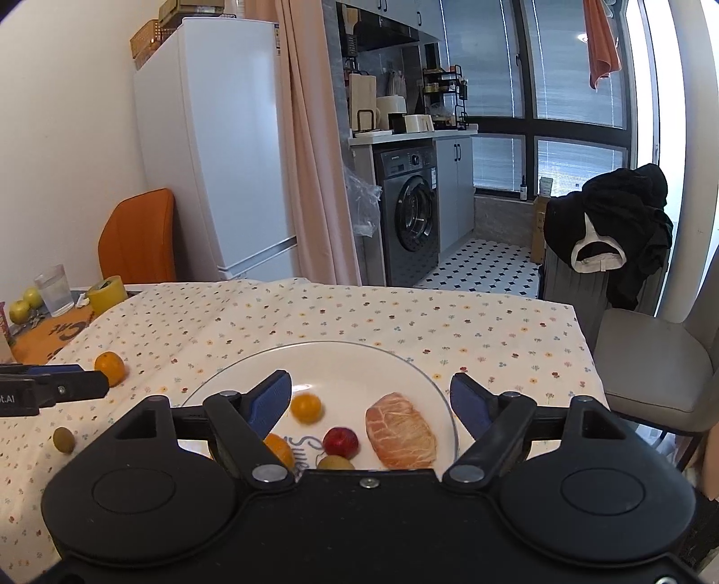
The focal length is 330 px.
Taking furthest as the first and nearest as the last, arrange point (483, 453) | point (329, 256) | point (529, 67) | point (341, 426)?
1. point (529, 67)
2. point (329, 256)
3. point (341, 426)
4. point (483, 453)

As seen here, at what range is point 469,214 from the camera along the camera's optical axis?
2.518 meters

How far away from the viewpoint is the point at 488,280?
2003 mm

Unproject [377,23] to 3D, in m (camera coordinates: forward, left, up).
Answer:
(1.389, -0.046, 1.501)

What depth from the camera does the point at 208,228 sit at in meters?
0.955

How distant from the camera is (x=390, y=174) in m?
1.580

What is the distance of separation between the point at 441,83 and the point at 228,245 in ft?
7.246

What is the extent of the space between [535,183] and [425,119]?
1086mm

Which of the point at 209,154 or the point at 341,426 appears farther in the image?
the point at 209,154

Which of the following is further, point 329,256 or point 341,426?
point 329,256

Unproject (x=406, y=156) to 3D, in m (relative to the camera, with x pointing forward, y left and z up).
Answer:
(1.654, -0.195, 0.741)

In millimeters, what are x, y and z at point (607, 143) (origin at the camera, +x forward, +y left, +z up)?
(1742, -1687, 1086)

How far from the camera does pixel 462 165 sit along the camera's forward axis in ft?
7.344

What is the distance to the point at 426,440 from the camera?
0.199 metres

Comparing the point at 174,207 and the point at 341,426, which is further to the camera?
the point at 174,207

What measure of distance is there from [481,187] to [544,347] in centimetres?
254.8

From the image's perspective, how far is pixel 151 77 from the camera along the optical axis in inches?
32.41

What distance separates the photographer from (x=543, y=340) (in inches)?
12.50

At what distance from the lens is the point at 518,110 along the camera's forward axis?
2092 mm

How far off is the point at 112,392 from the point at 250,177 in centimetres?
88.0

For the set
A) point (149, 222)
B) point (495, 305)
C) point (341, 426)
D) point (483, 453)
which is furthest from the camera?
point (149, 222)

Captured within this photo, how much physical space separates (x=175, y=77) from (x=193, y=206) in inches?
17.52

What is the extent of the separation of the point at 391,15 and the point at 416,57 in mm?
829
